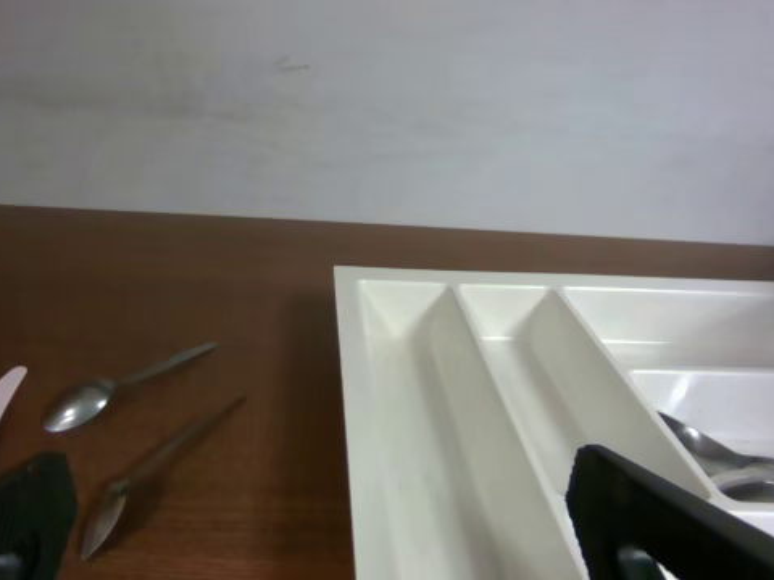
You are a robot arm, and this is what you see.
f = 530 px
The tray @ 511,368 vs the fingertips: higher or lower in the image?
The tray @ 511,368 is higher in the image.

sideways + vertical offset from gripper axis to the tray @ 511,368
The sideways and vertical offset from the gripper's axis to the tray @ 511,368 is 14.4 centimetres right and 16.0 centimetres down.

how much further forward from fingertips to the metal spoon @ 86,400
In the gripper's forward direction, the gap from the tips to the metal spoon @ 86,400 measures 19.2 centimetres.

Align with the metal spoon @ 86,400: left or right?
With the gripper as reference, the metal spoon @ 86,400 sits to the left.

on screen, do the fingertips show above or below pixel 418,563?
The fingertips appear above pixel 418,563 in the image.

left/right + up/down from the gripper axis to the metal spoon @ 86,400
The in-plane displacement from the gripper axis to the metal spoon @ 86,400 amounts to 15.0 centimetres left and 13.3 centimetres down.

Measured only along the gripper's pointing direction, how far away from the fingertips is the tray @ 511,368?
In the gripper's forward direction, the gap from the tips to the tray @ 511,368 measures 26.8 centimetres.

